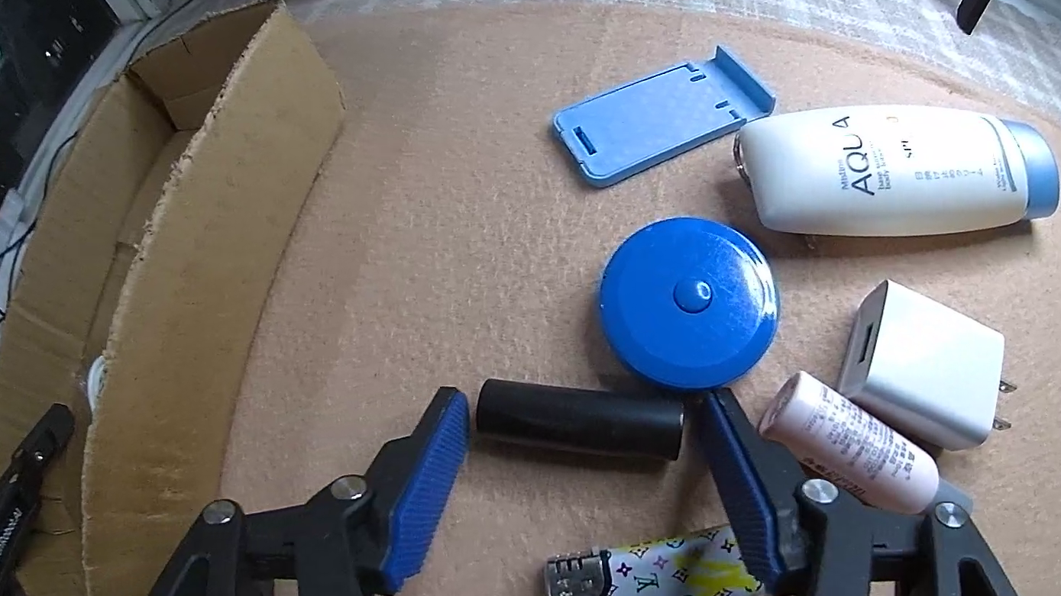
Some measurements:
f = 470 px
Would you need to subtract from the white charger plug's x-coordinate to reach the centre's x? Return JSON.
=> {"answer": "yes"}
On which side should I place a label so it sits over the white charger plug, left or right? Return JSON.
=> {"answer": "right"}
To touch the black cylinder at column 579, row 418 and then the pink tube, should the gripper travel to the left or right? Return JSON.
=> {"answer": "right"}
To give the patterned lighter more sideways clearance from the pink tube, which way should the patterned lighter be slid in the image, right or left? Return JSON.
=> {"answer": "left"}
